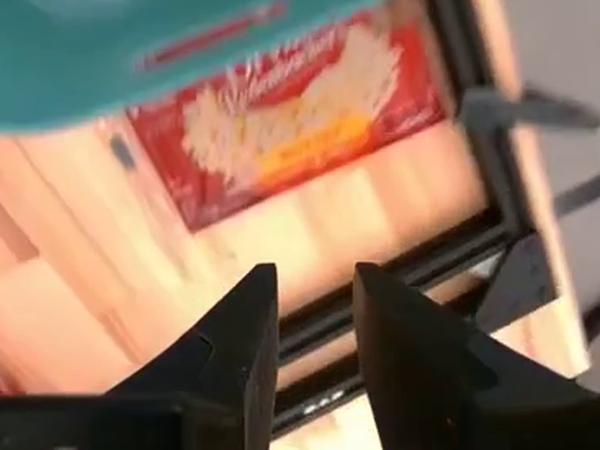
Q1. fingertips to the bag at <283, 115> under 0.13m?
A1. No.

